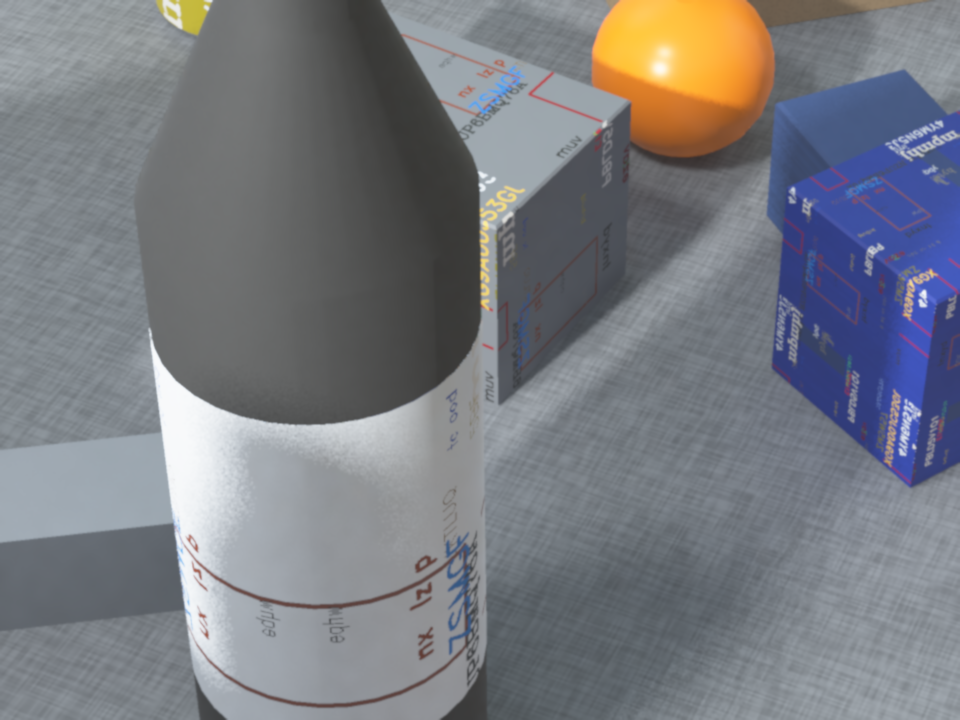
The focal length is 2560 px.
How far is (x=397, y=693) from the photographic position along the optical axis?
2.037 ft

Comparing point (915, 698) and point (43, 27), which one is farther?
point (43, 27)

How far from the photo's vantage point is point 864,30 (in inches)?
36.76

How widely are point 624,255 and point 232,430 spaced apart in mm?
283

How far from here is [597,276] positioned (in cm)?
81.1

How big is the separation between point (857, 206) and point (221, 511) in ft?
0.793

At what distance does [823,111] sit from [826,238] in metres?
0.088

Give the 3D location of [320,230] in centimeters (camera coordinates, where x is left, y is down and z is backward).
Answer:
(3.3, -2.7, -52.9)

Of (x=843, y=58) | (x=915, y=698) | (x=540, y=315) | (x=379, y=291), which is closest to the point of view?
(x=379, y=291)

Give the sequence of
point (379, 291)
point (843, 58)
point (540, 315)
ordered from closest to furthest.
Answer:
1. point (379, 291)
2. point (540, 315)
3. point (843, 58)

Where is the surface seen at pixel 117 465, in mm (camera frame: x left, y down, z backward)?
(101, 30, -715)

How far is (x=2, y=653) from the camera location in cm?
70.9

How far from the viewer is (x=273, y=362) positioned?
1.791ft

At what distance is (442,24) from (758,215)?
15.7cm

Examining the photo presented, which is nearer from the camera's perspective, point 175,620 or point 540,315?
point 175,620

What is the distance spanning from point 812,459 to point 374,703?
198 millimetres

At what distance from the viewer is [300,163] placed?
524 millimetres

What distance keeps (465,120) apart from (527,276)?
5.2cm

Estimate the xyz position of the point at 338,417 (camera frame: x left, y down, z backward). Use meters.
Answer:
(0.031, 0.013, -0.557)

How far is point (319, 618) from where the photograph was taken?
59.8cm

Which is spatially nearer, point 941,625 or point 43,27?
point 941,625

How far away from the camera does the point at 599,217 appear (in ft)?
2.610

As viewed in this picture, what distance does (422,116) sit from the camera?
21.24 inches
